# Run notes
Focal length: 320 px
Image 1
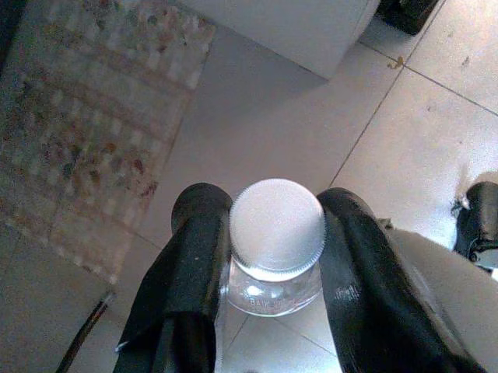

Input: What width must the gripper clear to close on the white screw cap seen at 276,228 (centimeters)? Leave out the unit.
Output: 2.7
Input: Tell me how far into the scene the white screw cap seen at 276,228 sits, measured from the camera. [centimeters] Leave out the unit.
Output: 8.8
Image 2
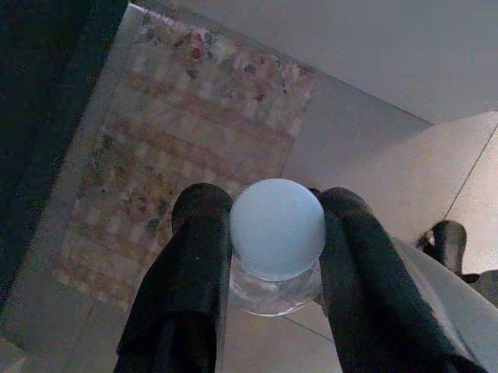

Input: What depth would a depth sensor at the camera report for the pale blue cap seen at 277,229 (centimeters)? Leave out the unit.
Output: 8.7
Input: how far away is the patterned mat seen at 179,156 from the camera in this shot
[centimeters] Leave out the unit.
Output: 70.3
